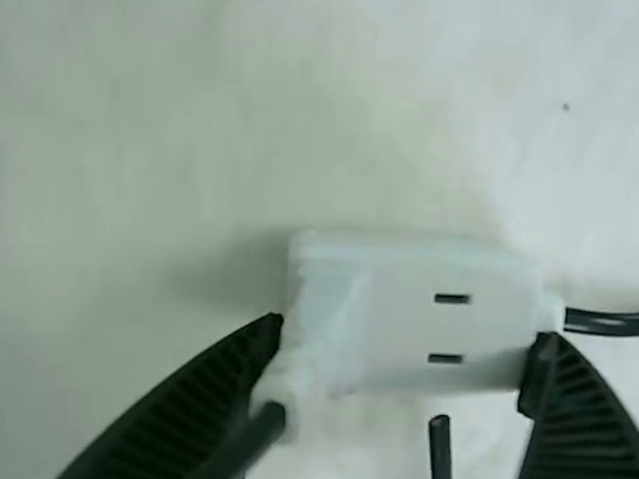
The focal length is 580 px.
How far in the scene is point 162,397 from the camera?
10.3cm

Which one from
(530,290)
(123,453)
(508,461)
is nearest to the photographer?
(123,453)

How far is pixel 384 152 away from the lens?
0.129 metres

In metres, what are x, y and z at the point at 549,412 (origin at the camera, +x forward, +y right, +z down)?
(0.100, 0.040, 0.030)

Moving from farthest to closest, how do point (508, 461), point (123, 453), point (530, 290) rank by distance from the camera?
point (508, 461), point (530, 290), point (123, 453)

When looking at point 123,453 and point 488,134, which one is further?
point 488,134

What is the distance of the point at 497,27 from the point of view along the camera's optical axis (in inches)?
4.82

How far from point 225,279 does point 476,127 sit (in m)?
0.066

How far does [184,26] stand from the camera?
12.3 cm

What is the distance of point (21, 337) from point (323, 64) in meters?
0.094

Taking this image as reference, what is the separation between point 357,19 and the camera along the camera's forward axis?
0.123 m

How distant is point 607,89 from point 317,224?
0.069 meters

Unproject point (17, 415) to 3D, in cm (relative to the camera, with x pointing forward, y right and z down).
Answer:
(14.1, -7.4, 4.3)

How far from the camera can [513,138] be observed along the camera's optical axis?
12.8 centimetres

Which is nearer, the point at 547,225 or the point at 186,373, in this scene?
the point at 186,373

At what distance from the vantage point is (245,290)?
13.6cm

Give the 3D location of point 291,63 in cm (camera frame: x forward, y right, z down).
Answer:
(12.5, -0.6, -3.7)

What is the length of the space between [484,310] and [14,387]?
112 mm

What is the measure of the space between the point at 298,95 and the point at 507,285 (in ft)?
0.197

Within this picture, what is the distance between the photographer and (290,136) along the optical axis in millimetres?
128

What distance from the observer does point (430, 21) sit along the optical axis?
0.122m

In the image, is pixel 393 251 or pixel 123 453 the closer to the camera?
pixel 123 453

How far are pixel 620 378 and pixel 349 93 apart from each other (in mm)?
95
